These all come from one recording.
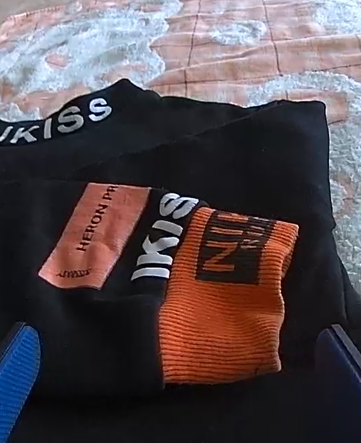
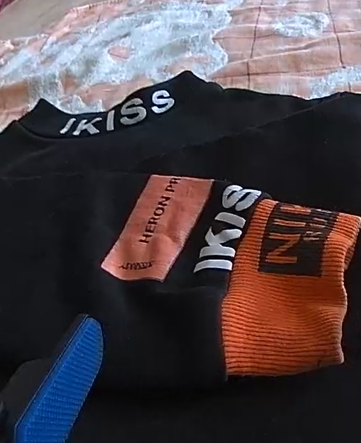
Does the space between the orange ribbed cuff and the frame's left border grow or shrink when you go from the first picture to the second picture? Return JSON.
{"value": "grow"}
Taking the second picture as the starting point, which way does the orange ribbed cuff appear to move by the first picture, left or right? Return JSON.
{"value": "left"}
